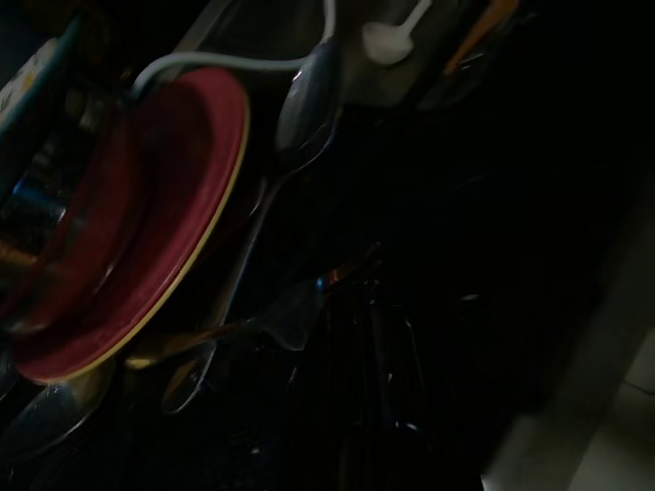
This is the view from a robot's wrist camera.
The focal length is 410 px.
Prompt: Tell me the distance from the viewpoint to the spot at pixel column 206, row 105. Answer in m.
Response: Approx. 0.229 m

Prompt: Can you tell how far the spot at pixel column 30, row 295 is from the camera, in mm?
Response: Approx. 200 mm

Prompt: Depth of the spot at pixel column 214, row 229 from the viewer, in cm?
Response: Approx. 18.8 cm

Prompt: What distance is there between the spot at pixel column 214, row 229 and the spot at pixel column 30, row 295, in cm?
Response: Approx. 10.1 cm

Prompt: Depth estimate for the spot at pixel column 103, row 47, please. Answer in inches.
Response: Approx. 17.1 in

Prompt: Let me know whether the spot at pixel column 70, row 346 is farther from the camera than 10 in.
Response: No

